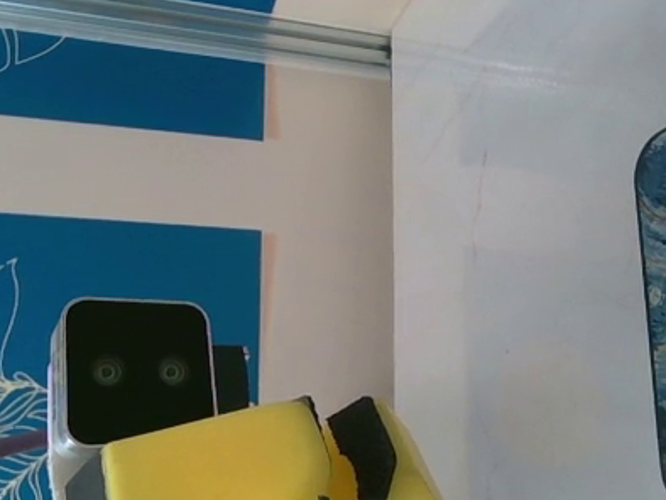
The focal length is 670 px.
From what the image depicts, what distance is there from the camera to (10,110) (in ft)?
2.369

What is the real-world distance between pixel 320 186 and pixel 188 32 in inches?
9.05

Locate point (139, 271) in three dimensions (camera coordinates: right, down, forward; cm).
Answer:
(-20.8, 2.3, 71.4)

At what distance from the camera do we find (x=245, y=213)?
0.760m

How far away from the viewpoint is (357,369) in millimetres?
746

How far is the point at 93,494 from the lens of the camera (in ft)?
0.371

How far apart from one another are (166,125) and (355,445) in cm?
69.8

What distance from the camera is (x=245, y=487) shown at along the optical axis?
0.098 metres

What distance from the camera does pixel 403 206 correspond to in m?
0.697

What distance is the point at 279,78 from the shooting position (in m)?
0.812

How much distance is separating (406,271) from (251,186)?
216 millimetres

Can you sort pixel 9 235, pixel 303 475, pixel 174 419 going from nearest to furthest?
pixel 303 475 → pixel 174 419 → pixel 9 235

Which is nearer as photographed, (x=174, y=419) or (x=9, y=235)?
(x=174, y=419)

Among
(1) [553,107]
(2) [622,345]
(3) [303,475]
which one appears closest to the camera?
(3) [303,475]

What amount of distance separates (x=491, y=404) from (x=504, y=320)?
65mm

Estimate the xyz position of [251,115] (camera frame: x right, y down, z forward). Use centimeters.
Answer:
(-9.6, -15.6, 79.2)

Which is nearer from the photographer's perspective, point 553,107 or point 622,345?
point 622,345

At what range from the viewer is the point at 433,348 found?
1.935 ft

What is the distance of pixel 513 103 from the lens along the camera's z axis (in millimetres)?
487

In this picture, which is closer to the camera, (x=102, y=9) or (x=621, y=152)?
(x=621, y=152)

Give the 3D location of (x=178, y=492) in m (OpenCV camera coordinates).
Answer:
(-0.024, 0.038, 0.100)

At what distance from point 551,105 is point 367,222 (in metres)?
0.375

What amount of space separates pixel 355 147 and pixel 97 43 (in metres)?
0.316
